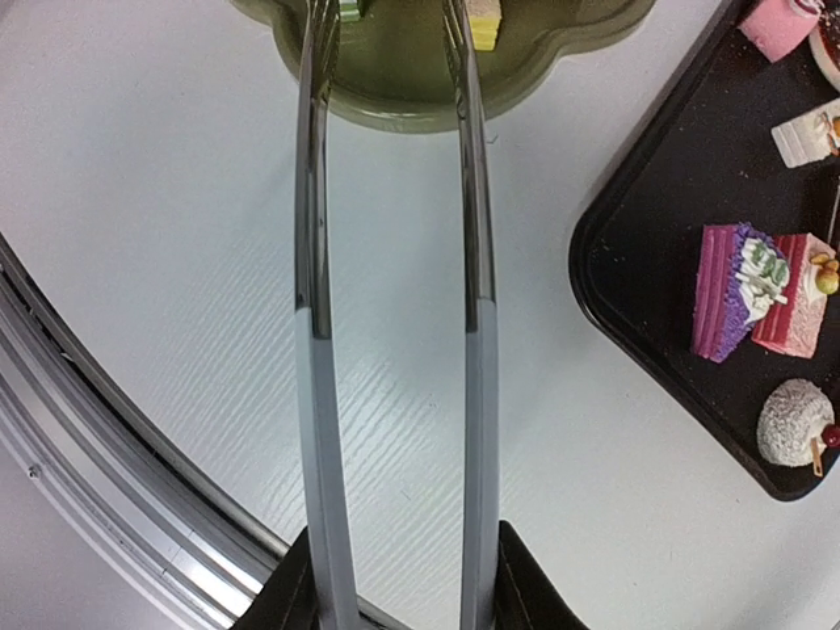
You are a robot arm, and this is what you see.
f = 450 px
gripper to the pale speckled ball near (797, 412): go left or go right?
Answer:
Right
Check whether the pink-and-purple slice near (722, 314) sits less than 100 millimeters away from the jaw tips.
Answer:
No
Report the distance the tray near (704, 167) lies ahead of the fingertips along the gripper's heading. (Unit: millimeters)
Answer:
About 164 millimeters
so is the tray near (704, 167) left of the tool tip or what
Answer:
No
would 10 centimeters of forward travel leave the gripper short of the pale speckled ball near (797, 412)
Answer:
No
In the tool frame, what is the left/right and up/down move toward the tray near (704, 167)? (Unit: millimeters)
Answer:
Right: 170 millimeters and up: 70 millimeters
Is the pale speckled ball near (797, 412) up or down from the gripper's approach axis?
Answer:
Down
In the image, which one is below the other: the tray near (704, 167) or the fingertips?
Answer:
The fingertips
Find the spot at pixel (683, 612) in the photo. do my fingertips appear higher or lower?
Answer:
Higher
